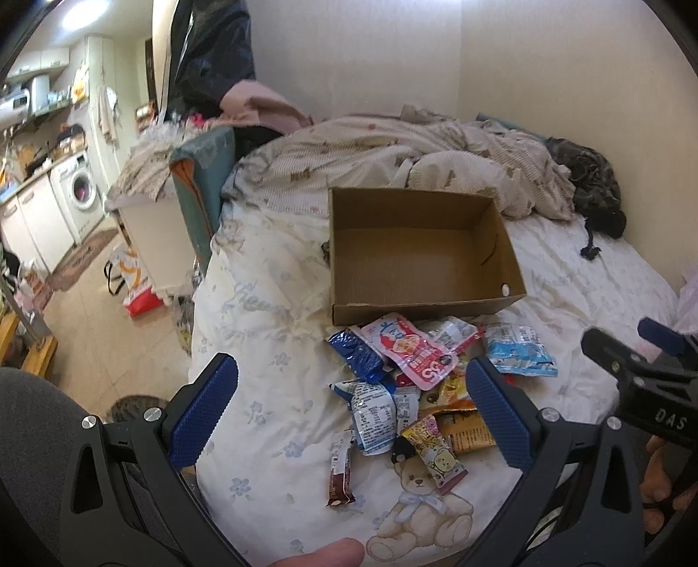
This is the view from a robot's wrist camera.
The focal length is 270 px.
Operator: Along the viewing direction, how far away is the spot at (357, 161) in cm? Use a full sentence.
Robot: The spot at (357, 161) is at a depth of 70.6 centimeters.
Operator: In terms of depth, which comes first from the camera: the spot at (278, 128) or the spot at (199, 183)? Use a full sentence.
Robot: Between the spot at (278, 128) and the spot at (199, 183), the lens is nearest to the spot at (199, 183).
Operator: How distant is the spot at (553, 336) from the spot at (459, 421) in cm? Use a full sentence.
Robot: The spot at (459, 421) and the spot at (553, 336) sit about 25.8 centimeters from each other.
Operator: Camera distance of the spot at (459, 421) in cm? Use a full sentence.
Robot: Relative to the camera, the spot at (459, 421) sits at a depth of 24.5 centimeters.
